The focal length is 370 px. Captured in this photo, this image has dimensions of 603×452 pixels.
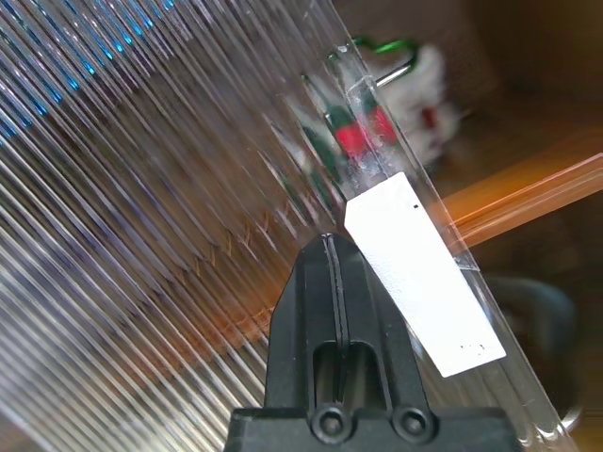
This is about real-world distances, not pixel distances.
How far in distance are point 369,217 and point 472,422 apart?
2.12 inches

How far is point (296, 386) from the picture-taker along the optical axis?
6.4cm

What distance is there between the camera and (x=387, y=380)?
65 mm

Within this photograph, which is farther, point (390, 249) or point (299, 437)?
point (390, 249)

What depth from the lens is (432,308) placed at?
100mm

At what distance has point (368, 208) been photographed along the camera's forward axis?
0.328ft

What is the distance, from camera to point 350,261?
8.8 cm

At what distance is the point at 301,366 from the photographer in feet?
0.216

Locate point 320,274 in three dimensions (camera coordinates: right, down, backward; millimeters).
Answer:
(6, 11, -84)

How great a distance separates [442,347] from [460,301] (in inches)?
0.57

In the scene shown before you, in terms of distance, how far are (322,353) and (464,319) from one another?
52 mm

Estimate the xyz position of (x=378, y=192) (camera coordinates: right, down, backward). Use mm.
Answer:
(22, -9, -99)

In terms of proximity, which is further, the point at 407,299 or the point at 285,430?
the point at 407,299

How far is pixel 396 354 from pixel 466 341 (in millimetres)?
47

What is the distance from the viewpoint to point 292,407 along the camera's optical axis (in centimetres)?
6.1

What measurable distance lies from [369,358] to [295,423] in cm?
1.9

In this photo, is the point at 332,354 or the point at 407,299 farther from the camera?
the point at 407,299

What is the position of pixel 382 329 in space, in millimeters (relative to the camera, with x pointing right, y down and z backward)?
(17, 20, -72)

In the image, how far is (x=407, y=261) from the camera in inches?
3.82

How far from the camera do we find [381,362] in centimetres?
6.7

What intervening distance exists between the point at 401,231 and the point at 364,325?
1.32 inches
